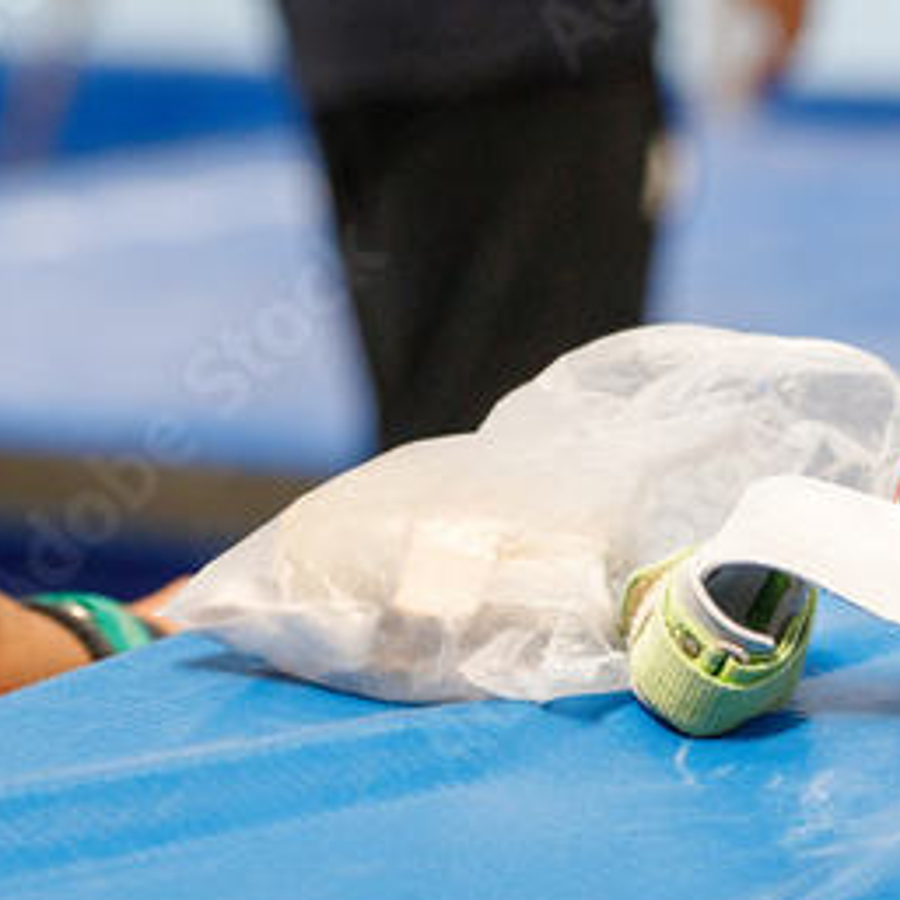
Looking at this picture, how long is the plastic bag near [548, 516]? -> 279 millimetres.
